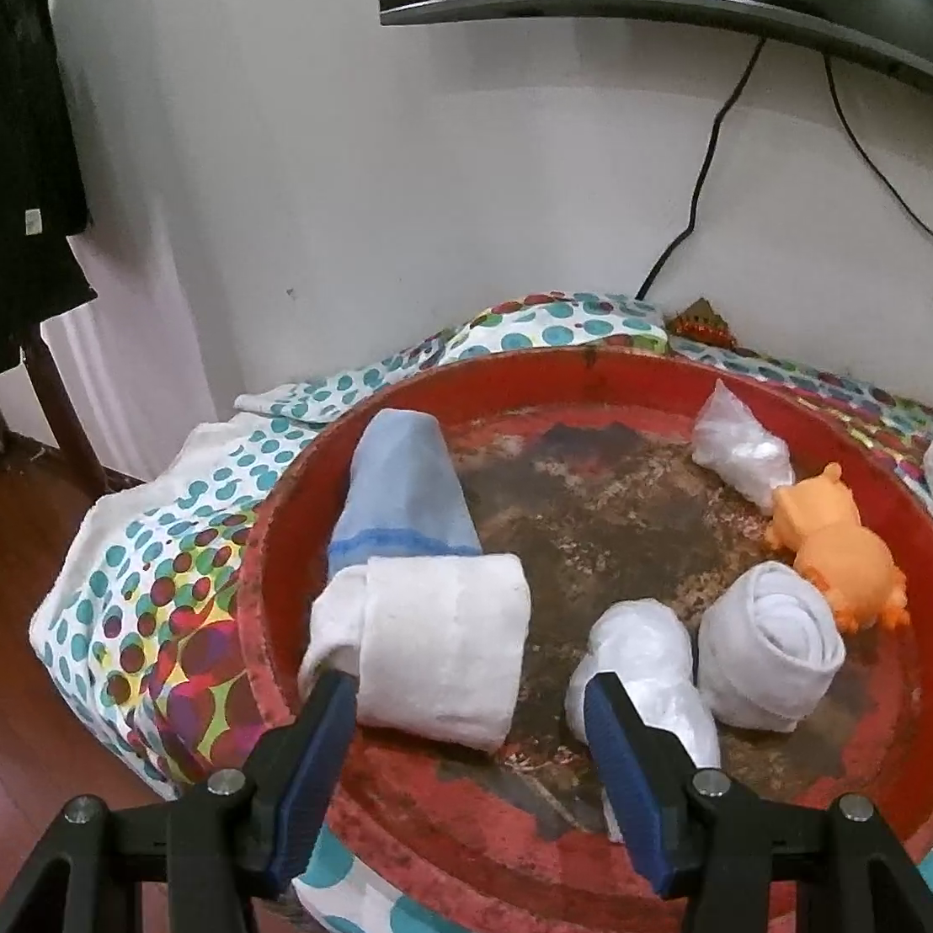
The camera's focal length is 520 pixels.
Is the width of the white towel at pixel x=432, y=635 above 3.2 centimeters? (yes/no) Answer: yes
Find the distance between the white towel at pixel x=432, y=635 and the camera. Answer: Its depth is about 14.5 centimeters.
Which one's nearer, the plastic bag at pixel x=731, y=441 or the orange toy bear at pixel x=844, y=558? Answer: That would be the orange toy bear.
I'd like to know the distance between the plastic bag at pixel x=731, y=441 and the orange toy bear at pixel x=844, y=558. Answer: Approximately 9.5 centimeters.
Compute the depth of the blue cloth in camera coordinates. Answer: 20.1 centimeters from the camera.
